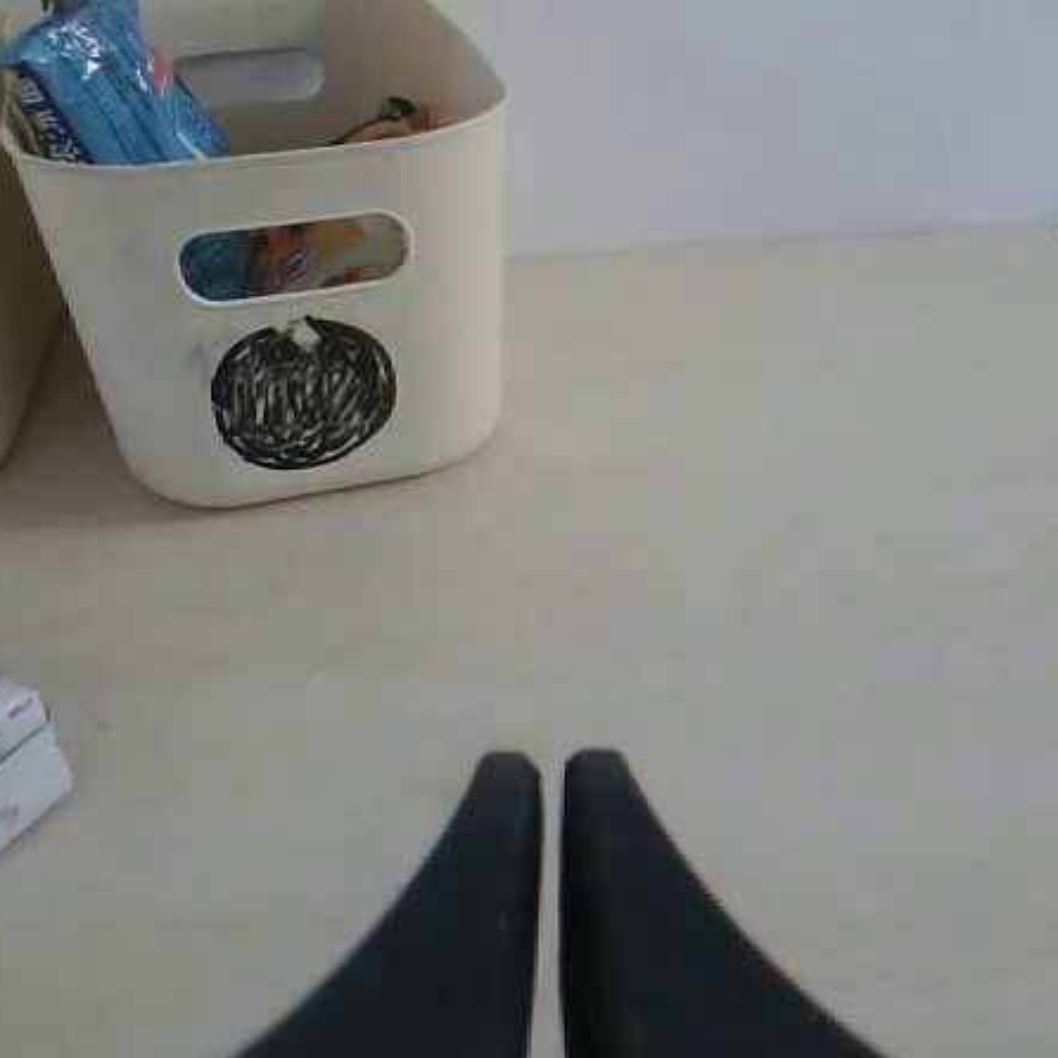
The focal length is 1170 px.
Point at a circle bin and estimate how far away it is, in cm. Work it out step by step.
Position in the image: (174, 357)
Edge pixels: (51, 253), (501, 253)
Apparent span = 501 - 51 = 450 px
Physical span ≈ 15.7 cm
Distance = focal length · physical span / apparent span = 1170 · 15.7 / 450 = 40.8 cm
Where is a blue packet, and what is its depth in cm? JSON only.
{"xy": [93, 96], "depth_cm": 41.7}
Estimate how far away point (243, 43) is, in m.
0.579
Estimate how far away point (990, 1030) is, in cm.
28.7
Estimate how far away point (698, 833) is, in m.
0.336
